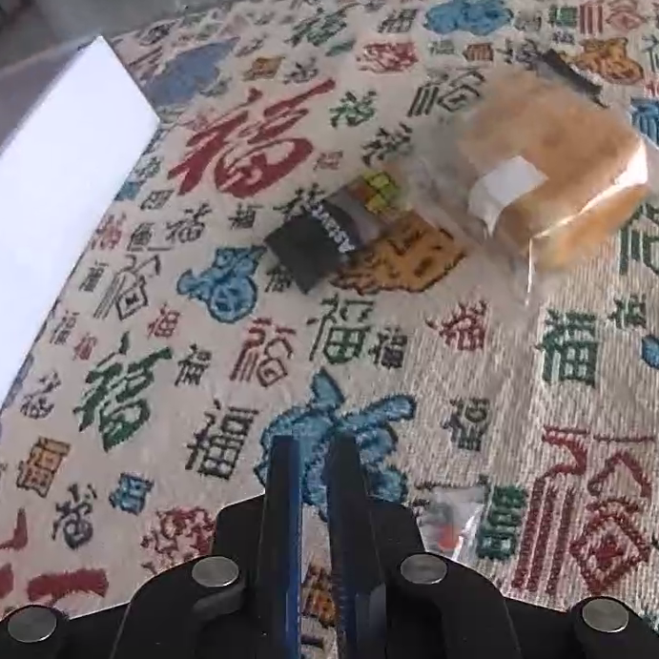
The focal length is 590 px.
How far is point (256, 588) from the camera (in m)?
0.08
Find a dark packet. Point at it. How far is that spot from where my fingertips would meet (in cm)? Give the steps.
Where the fingertips would meet: pixel (303, 464), depth ~ 12.9 cm
Dark packet: pixel (336, 227), depth ~ 30.8 cm
Forward = object depth - fingertip depth = 30.8 - 12.9 = 17.9 cm
Right of the fingertips ~ 1.8 cm
Down from the fingertips ~ -7.6 cm
Total distance = sqrt(forward**2 + right**2 + down**2) = sqrt(17.9**2 + 1.8**2 + (-7.6)**2) = 19.5 cm
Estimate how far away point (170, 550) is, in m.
0.25
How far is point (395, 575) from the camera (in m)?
0.08
